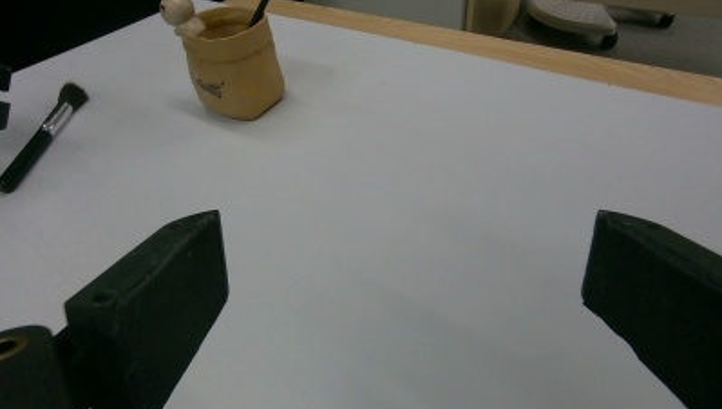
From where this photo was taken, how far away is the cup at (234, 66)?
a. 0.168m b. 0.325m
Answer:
b. 0.325m
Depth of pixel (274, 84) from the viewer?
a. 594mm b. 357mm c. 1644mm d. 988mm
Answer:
b. 357mm
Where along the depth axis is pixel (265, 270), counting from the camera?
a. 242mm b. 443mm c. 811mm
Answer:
a. 242mm
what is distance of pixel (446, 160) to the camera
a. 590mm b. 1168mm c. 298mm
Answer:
c. 298mm
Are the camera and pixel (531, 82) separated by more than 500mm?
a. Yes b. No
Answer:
b. No
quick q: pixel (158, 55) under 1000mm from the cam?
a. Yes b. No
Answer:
a. Yes
